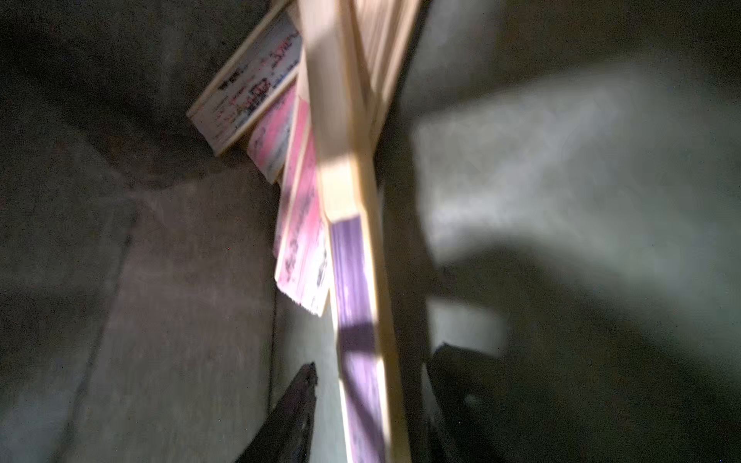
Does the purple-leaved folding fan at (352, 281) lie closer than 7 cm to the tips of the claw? Yes
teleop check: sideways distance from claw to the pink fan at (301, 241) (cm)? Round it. 4 cm to the left
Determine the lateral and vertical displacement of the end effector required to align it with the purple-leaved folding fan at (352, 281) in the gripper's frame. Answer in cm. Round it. 1 cm to the left, then 3 cm up
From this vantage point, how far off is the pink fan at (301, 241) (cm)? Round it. 15 cm
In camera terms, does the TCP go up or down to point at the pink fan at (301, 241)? Up
